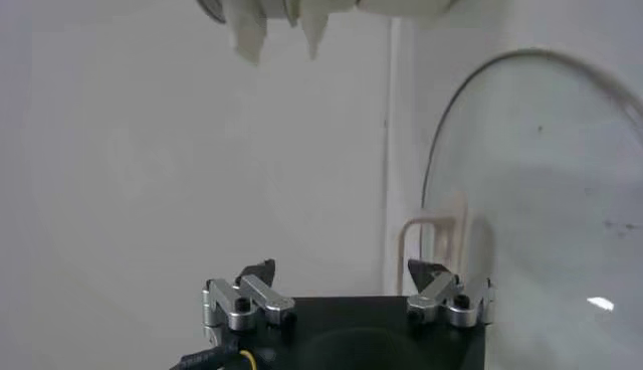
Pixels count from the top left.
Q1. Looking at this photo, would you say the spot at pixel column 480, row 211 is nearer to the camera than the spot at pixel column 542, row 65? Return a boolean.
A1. False

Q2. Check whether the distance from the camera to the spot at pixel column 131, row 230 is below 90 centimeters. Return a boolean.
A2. True

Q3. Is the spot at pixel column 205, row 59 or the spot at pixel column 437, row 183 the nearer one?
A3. The spot at pixel column 437, row 183

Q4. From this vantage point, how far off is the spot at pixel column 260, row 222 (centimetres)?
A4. 61.6 centimeters

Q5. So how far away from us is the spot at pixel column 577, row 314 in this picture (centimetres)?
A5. 15.4 centimeters

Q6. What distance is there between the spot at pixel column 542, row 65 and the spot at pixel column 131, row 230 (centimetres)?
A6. 66.4 centimeters

